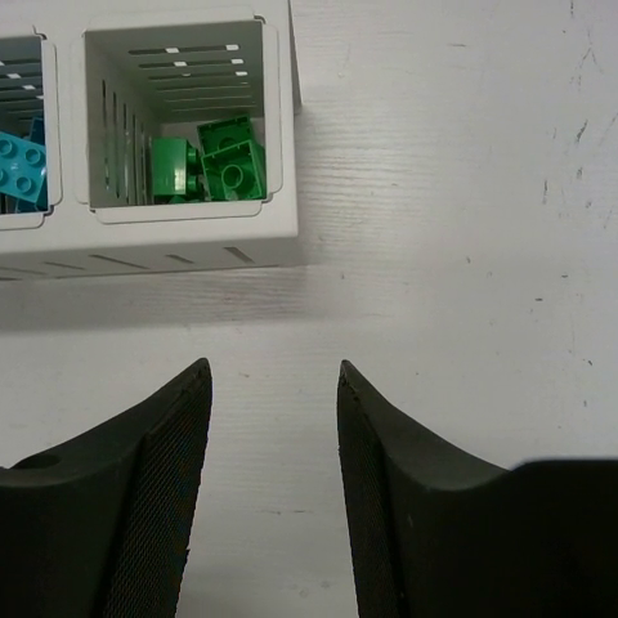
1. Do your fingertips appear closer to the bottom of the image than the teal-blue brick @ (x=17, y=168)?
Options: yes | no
yes
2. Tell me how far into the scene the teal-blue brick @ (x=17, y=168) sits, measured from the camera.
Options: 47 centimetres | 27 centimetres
27 centimetres
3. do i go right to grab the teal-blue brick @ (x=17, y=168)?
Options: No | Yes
No
